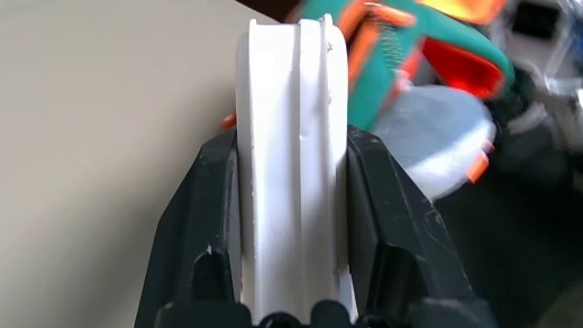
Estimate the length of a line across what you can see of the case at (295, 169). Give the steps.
Physical span ~ 2.6 cm
Opposite edges: (241, 172), (344, 168)
Apparent span = sqrt((344 - 241)**2 + (172 - 168)**2) = 103 px
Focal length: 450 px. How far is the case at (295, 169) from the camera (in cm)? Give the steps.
Depth = focal length * physical span / apparent span = 450 * 2.6 / 103 = 11.4 cm
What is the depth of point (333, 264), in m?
0.11
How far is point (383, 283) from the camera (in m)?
0.08
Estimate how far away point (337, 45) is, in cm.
11.4
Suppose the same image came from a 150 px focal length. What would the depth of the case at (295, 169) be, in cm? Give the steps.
Depth = focal length * physical span / apparent span = 150 * 2.6 / 103 = 3.8 cm
